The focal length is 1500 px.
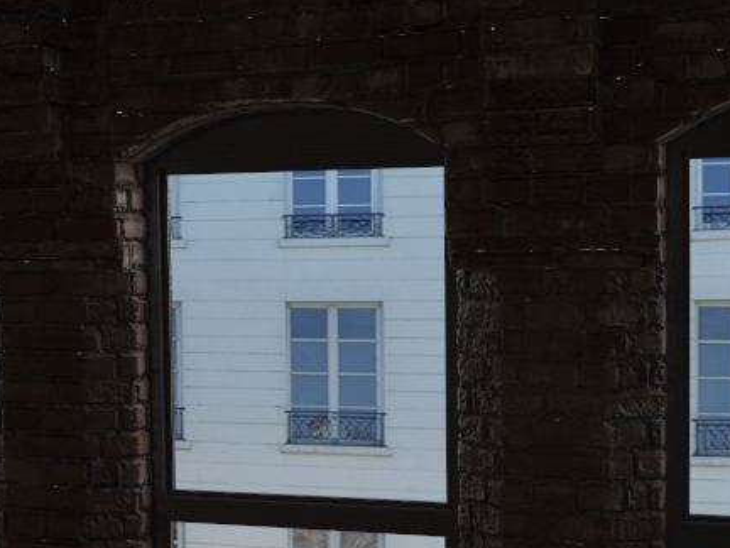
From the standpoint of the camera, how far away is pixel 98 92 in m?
4.13

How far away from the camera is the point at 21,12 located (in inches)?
157

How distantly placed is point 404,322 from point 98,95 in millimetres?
1051

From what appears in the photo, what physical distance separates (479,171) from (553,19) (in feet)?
1.46

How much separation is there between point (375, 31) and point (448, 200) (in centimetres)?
48

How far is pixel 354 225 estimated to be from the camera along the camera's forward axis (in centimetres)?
417

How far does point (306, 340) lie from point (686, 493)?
111 centimetres

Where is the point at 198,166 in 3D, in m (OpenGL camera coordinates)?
(-0.48, 0.31, -4.27)

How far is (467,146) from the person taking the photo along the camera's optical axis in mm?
3828

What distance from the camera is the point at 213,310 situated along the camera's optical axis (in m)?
4.30

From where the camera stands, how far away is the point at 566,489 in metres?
3.81

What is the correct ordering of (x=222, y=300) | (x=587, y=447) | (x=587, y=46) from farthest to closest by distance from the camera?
(x=222, y=300) → (x=587, y=447) → (x=587, y=46)

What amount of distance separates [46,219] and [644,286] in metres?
1.65

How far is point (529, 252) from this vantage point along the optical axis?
383cm

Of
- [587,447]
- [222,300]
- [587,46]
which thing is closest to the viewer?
[587,46]

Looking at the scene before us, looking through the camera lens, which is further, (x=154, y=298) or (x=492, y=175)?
(x=154, y=298)

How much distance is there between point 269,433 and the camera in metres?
4.26

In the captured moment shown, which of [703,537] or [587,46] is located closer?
[587,46]

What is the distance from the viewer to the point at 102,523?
4.23 m

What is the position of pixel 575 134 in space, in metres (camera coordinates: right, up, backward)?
(0.51, 0.33, -3.66)

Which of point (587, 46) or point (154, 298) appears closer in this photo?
point (587, 46)

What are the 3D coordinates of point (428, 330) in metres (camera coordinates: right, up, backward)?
(0.17, -0.16, -4.11)

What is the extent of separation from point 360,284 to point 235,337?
41 centimetres
